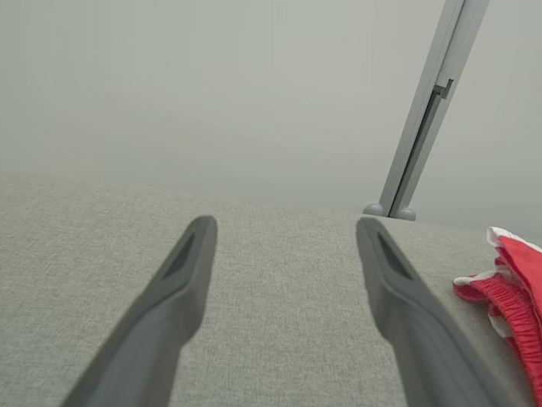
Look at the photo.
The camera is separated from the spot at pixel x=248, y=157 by 72.1 cm.
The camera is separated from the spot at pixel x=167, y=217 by 38.4 cm.
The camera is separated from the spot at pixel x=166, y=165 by 73.5 cm.
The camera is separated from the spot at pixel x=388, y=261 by 8.6 cm.
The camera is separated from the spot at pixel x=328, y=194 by 75.2 cm.
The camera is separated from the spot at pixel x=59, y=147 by 72.5 cm.
